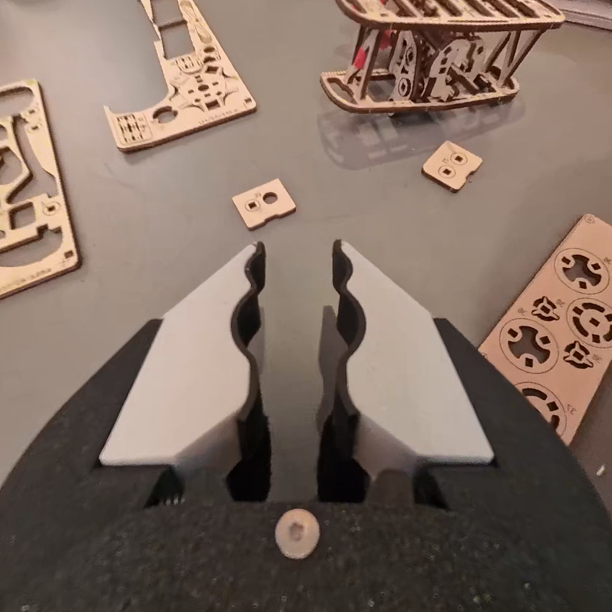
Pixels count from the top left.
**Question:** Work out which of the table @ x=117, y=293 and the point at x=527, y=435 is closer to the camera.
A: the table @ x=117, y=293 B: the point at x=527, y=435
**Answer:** B

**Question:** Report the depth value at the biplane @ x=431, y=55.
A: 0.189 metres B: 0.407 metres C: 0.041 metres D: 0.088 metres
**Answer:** A

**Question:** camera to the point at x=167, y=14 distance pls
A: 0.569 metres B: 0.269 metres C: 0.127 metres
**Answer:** B

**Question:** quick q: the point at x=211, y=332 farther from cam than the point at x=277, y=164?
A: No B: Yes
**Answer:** A

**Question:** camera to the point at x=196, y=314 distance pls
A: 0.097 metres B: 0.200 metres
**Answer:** A

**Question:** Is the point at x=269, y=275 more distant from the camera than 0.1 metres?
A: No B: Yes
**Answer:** B

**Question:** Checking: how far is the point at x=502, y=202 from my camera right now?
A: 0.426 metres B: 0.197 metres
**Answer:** B

